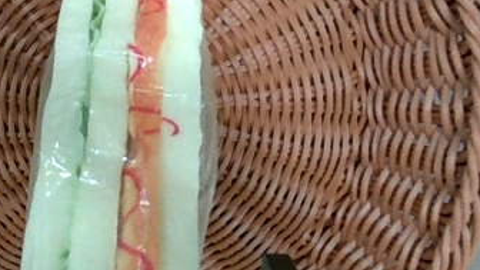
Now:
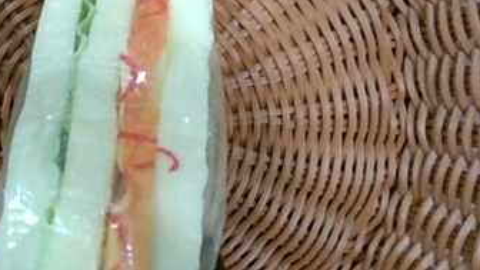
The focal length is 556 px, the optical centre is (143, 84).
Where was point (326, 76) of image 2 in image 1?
[296, 64]
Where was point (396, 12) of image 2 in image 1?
[356, 9]
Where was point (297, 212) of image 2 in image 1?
[274, 182]
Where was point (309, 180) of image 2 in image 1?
[283, 155]
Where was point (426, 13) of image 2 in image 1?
[379, 10]
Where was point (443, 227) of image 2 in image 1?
[397, 192]
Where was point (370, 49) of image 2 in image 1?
[334, 41]
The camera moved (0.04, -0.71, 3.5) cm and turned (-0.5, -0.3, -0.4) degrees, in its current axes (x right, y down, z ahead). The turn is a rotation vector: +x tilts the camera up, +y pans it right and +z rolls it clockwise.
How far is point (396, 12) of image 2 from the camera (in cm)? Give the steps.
Same point in image 1: (356, 9)
Lens distortion: small
With the camera's turn undone = (356, 9) rotated by (0.5, 0.3, 0.4) degrees = (360, 5)
Parallax in x = 360 − 396 = -36 px
Pixels from centre = 360 − 143 = 217 px
Depth = (focal length × move right − pixels from centre × move ahead) ÷ parallax = (556 × 0.04 − 217 × 3.5) ÷ (-36) = (22.24 − 759.5) ÷ (-36) = -737.26 ÷ (-36) = 20.5 cm
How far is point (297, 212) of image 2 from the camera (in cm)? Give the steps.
Same point in image 1: (274, 182)
Lens distortion: small
With the camera's turn undone = (274, 182) rotated by (0.5, 0.3, 0.4) degrees = (276, 178)
Parallax in y = 178 − 212 = -34 px
Pixels from centre = 178 − 84 = 94 px
Depth = (focal length × move down − pixels from centre × move ahead) ÷ parallax = (556 × (-0.71) − 94 × 3.5) ÷ (-34) = (-394.76 − 329) ÷ (-34) = -723.76 ÷ (-34) = 21.3 cm
